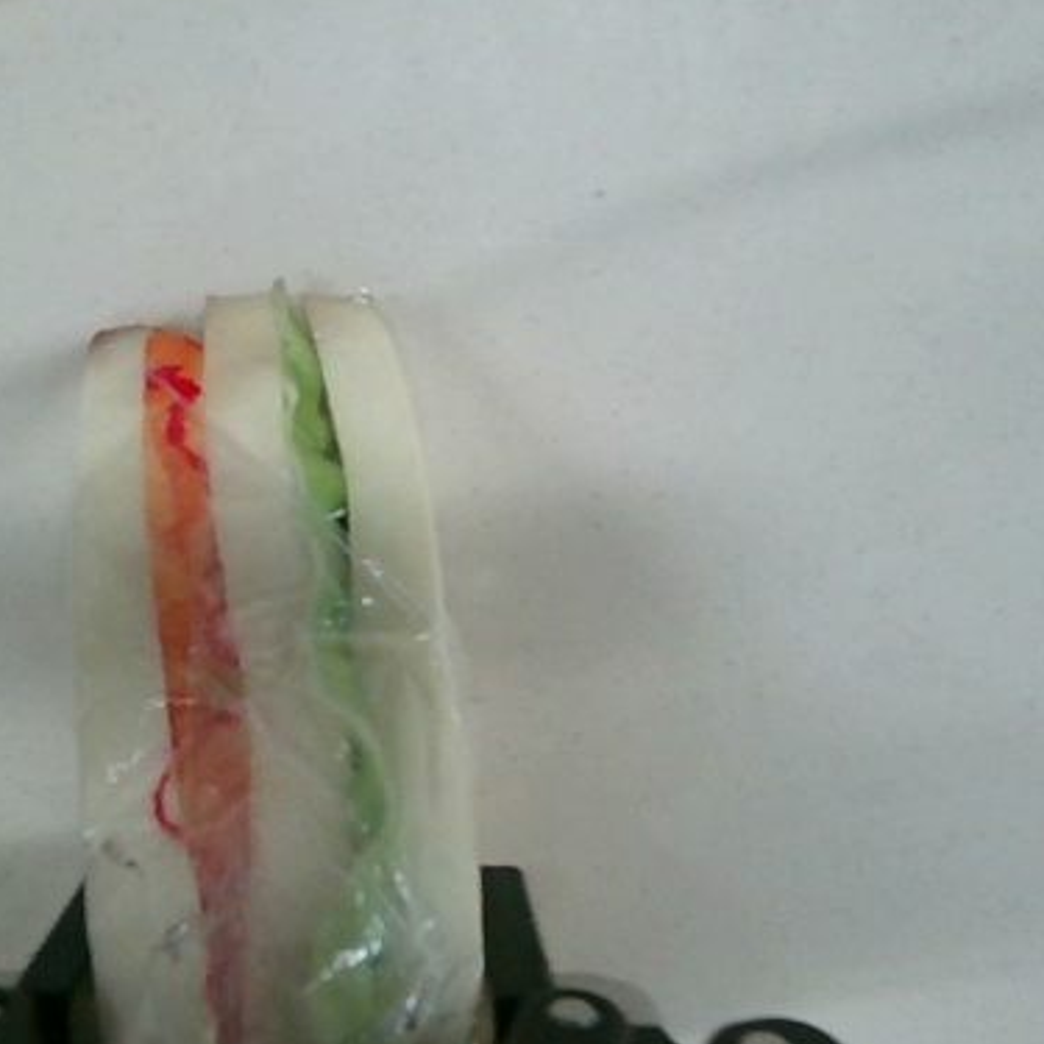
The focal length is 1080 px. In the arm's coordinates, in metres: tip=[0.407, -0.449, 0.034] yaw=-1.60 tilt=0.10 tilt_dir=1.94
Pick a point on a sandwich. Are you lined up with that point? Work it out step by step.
Sandwich: pixel (277, 764)
Going straight down, the gripper lands at: (311, 914)
Offset right in the image ≈ 0.001 m
Offset up in the image ≈ 0.036 m
Image right, in the arm's axes = (cos(yaw), sin(yaw)) = (cos(-1.60), sin(-1.60)) = (-0.029, -1.000)
Image up, in the arm's axes = (-sin(yaw), cos(yaw)) = (1.000, -0.029)
Move = offset right × image right + offset up × image up = 0.001 × (-0.029, -1.000) + 0.036 × (1.000, -0.029) = (0.036, -0.002) m
Goal = tip + move = (0.407, -0.449) + (0.036, -0.002) = (0.443, -0.451) m
Length of the move = √(0.036² + (-0.002)²) = 0.036 m
Lined up (within 0.02 m)? 0.036 ≥ 0.02, so no
